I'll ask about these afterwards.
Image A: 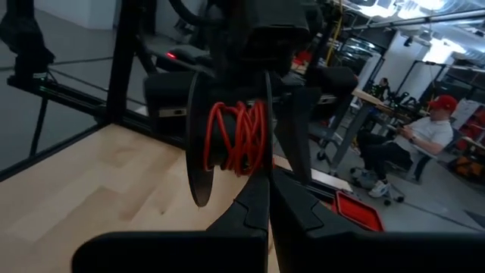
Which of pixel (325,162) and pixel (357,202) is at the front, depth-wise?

Pixel (357,202)

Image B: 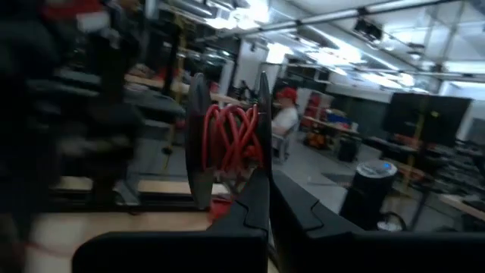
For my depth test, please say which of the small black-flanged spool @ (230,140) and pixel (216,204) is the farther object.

Pixel (216,204)

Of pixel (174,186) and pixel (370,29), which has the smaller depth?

Pixel (174,186)

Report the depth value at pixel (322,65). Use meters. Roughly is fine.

5.2 m

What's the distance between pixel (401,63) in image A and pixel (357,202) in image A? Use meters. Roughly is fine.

5.0 m

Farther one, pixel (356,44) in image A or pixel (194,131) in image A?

Pixel (356,44) in image A

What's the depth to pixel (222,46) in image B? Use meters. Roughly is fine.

5.1 m

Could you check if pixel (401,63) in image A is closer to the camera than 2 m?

No

